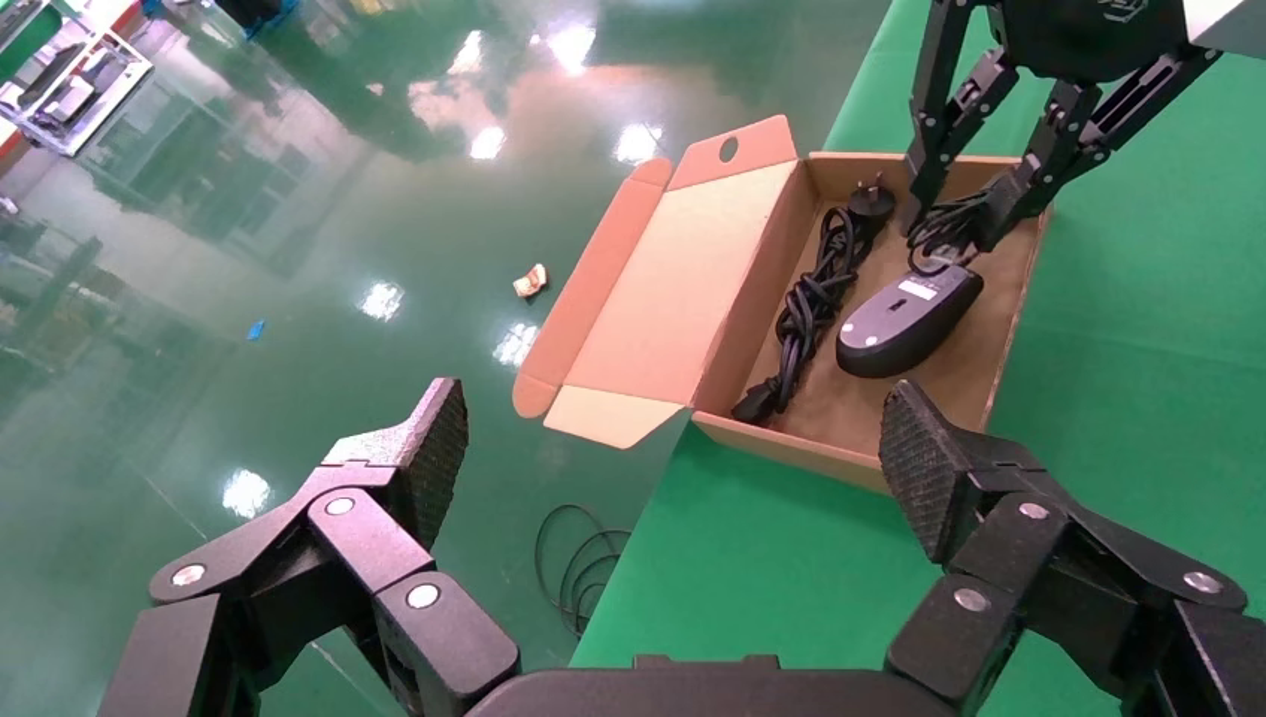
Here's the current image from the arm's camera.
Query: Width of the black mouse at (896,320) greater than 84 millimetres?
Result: no
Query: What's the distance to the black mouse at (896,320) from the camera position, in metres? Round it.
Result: I'd estimate 0.42 metres.
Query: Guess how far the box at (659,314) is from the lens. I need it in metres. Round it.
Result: That's 0.54 metres.
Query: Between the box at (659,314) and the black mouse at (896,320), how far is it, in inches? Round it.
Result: That's roughly 8 inches.
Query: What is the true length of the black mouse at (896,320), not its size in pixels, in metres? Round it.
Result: Approximately 0.10 metres.
